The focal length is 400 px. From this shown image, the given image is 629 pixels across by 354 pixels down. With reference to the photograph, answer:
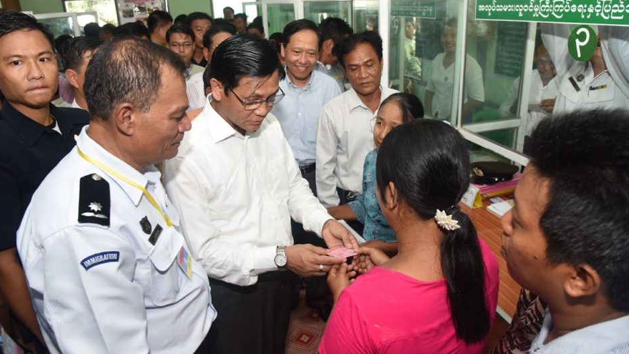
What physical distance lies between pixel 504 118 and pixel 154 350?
91.1 inches

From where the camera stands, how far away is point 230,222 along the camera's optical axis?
152 centimetres

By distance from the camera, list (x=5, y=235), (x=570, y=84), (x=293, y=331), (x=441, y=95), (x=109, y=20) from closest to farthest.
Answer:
(x=5, y=235)
(x=570, y=84)
(x=293, y=331)
(x=441, y=95)
(x=109, y=20)

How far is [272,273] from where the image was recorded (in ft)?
5.45

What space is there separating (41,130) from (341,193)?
1798mm

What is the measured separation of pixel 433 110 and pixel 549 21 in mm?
1504

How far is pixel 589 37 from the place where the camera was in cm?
173

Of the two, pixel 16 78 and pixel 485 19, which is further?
pixel 485 19

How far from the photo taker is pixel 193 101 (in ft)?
9.67

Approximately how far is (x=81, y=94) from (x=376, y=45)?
176 cm

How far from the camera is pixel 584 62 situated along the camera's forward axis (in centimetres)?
188

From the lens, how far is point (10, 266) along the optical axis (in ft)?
4.32

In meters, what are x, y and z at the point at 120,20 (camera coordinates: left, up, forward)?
(4.95, 3.99, 10.11)

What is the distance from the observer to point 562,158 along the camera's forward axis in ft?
2.23

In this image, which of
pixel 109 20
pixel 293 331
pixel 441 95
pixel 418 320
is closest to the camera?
pixel 418 320

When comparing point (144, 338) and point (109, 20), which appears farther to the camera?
point (109, 20)

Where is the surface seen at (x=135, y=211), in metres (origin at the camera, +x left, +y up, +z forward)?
(0.46, -0.09, 1.03)

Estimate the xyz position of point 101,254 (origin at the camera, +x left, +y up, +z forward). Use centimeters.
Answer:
(48, -17, 89)

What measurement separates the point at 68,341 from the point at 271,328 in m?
0.95

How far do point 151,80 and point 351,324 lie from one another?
78 centimetres

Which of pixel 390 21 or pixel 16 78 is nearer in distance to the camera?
pixel 16 78

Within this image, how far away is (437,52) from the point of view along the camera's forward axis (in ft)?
10.3

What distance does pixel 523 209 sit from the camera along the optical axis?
0.74 m
